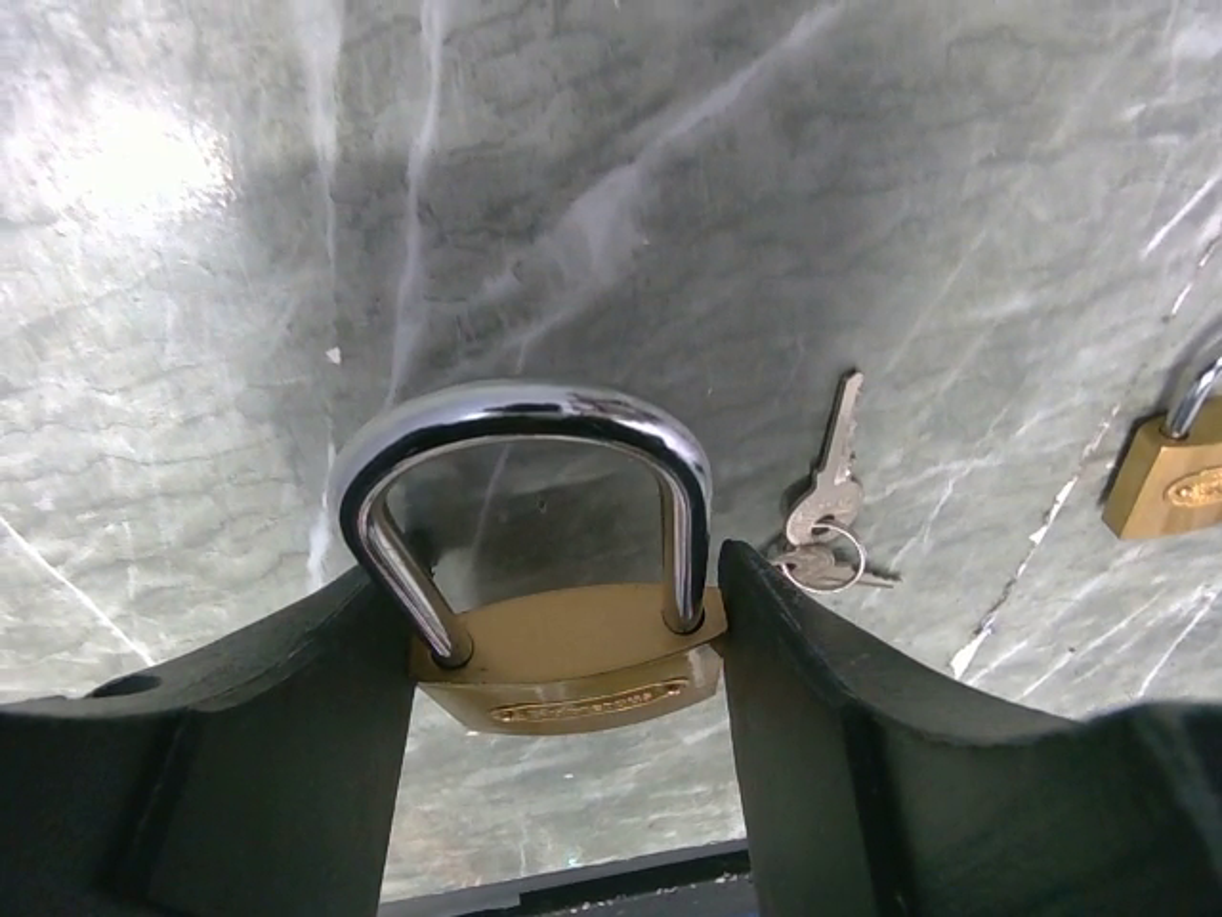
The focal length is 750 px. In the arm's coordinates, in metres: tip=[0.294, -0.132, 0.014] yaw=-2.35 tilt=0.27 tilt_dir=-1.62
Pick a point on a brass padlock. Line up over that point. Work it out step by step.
Brass padlock: at (573, 663)
Going straight down, the gripper lands at: (578, 552)
Gap right in the image ≈ -0.006 m
Gap up in the image ≈ 0.001 m
Image right, in the arm's axes = (cos(yaw), sin(yaw)) = (cos(-2.35), sin(-2.35)) = (-0.703, -0.711)
Image up, in the arm's axes = (-sin(yaw), cos(yaw)) = (0.711, -0.703)
Move = gap right × image right + gap up × image up = -0.006 × (-0.703, -0.711) + 0.001 × (0.711, -0.703) = (0.005, 0.004) m
Target = tip + move = (0.294, -0.132) + (0.005, 0.004) = (0.299, -0.128) m
Length of the move = √(0.005² + 0.004²) = 0.006 m
Lined up before moving (within 0.02 m)? 0.006 < 0.02, so yes
